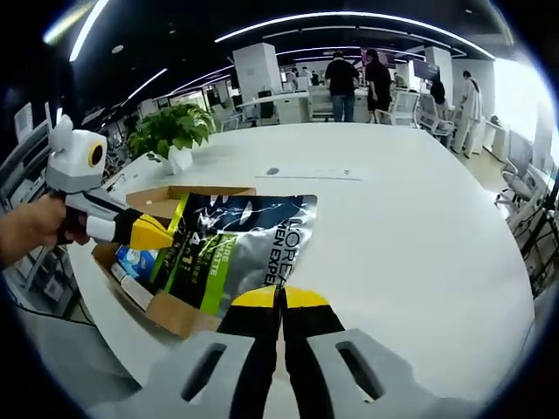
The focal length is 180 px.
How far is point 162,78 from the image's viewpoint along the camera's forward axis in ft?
12.49

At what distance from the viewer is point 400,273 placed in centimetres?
21.8

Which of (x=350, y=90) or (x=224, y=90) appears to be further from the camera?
(x=224, y=90)

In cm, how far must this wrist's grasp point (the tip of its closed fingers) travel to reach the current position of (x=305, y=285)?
13.1

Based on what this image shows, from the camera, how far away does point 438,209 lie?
0.29 meters

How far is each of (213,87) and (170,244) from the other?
6741 millimetres

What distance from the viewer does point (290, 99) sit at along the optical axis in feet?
8.80

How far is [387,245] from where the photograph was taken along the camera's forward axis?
0.866 feet

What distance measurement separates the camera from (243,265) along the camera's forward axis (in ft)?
0.47

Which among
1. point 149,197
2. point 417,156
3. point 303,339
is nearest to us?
point 303,339

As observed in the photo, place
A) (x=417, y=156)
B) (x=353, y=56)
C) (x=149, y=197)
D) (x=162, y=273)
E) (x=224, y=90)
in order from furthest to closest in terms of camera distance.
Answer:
(x=224, y=90), (x=353, y=56), (x=417, y=156), (x=149, y=197), (x=162, y=273)

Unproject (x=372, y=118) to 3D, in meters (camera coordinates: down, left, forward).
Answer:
(-1.285, -1.350, 2.214)

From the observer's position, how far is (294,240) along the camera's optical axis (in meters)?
0.14

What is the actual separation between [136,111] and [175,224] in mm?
7228

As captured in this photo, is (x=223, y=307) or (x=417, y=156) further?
(x=417, y=156)

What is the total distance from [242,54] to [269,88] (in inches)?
56.54

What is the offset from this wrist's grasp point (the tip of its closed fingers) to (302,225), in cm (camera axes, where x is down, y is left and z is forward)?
(-4.0, -0.7, 2.1)

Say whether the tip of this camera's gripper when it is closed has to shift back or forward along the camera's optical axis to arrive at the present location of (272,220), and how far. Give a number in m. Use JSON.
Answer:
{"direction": "forward", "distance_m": 0.033}

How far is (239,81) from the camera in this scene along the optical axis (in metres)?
4.41

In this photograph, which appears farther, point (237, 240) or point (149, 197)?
point (149, 197)

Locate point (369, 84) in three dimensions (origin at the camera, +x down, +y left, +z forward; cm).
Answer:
(-171.8, -125.3, 194.0)

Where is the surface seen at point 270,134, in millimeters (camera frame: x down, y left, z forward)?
(-358, 47, 871)

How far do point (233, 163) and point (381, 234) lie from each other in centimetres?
53.8

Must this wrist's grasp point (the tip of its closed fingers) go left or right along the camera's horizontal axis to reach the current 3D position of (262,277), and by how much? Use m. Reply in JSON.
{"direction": "left", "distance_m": 0.025}

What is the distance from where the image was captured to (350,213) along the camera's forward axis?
34.2cm

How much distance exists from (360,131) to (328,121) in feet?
7.72

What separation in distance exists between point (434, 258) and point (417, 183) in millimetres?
236
